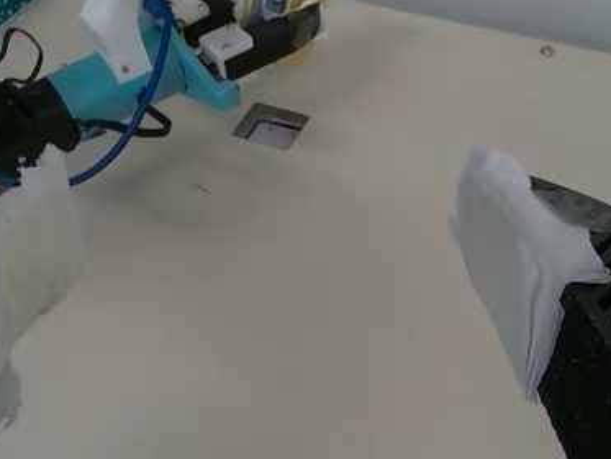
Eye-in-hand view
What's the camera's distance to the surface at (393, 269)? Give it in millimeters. approximately 518 mm
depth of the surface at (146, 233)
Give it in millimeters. approximately 559 mm
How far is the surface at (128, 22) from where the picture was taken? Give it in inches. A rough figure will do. approximately 18 in
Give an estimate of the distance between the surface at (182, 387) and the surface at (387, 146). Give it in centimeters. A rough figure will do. approximately 28 cm
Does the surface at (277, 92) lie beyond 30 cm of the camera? yes
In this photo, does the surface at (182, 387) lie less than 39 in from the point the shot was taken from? yes
